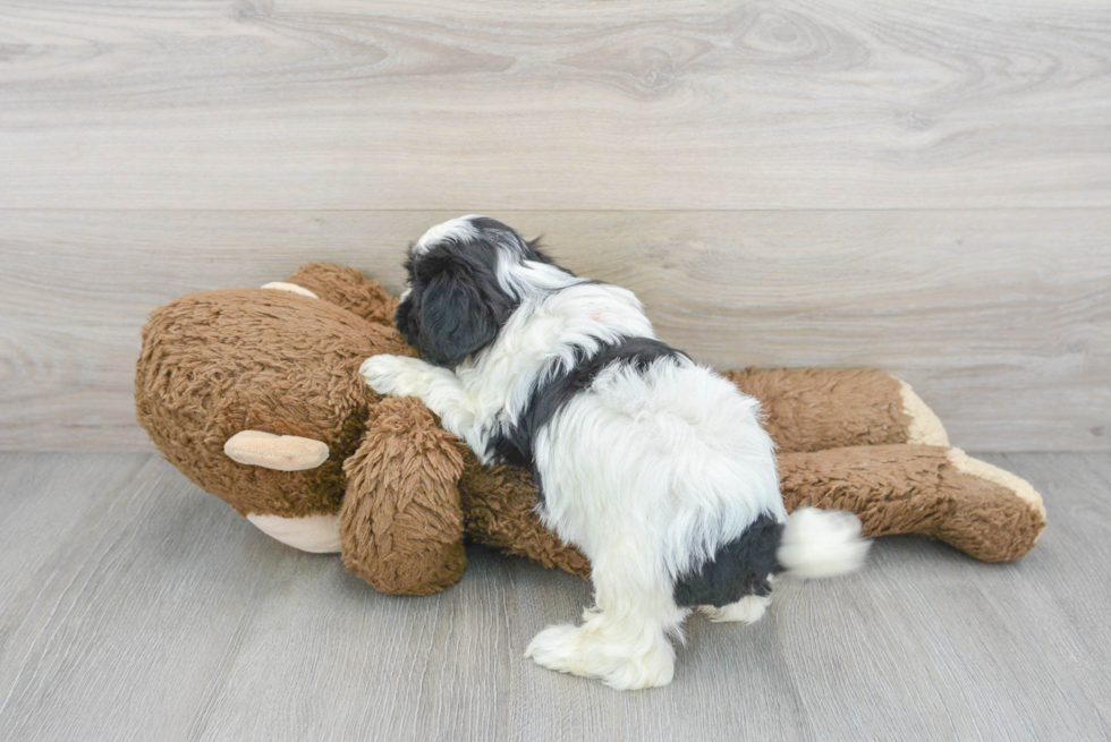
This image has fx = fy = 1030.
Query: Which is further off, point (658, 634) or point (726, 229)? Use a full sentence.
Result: As for point (658, 634) and point (726, 229), the farther away is point (726, 229).
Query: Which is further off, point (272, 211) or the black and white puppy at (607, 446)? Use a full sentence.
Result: As for point (272, 211) and the black and white puppy at (607, 446), the farther away is point (272, 211).
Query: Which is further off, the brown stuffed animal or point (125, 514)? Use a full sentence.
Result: As for the brown stuffed animal and point (125, 514), the farther away is point (125, 514).
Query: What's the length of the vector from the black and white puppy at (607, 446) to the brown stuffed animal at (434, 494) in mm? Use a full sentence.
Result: distance from the black and white puppy at (607, 446) to the brown stuffed animal at (434, 494) is roughly 137 mm
